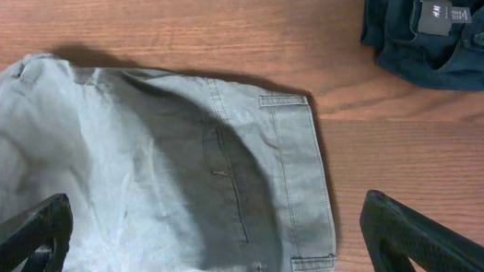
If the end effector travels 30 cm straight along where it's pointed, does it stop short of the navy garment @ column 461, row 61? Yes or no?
no

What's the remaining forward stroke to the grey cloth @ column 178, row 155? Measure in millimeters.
The grey cloth @ column 178, row 155: 156 mm.

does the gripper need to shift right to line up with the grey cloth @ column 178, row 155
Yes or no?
no

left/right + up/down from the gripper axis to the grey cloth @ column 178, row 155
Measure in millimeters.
Shift 33 mm left and 80 mm down.

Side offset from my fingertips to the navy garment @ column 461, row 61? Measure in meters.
Just about 0.226 m right.

